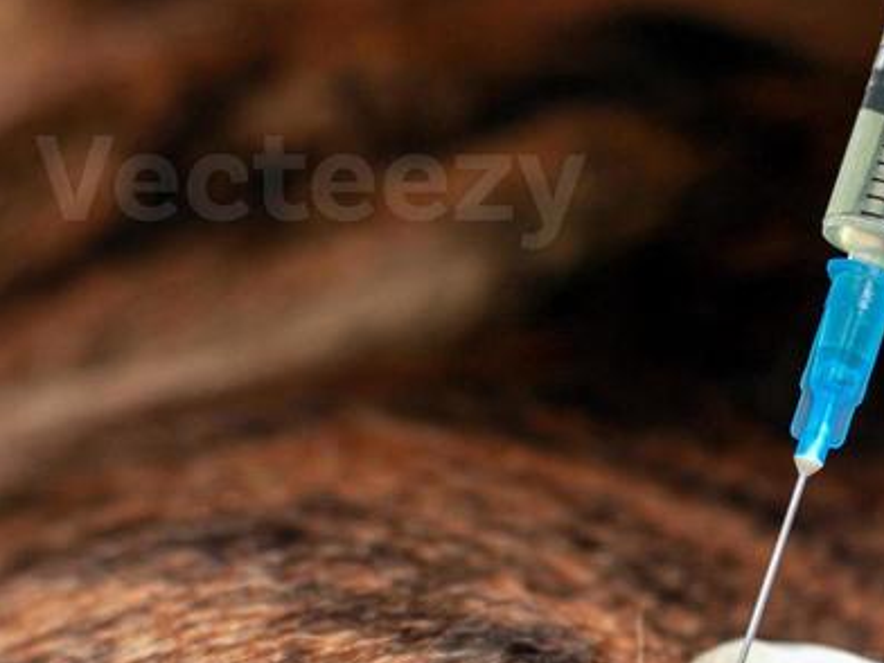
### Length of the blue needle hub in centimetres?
Around 1.9 cm long.

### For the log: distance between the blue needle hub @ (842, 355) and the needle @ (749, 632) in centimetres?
My estimate is 2.5 cm.

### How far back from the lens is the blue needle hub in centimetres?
That's 28.0 cm.

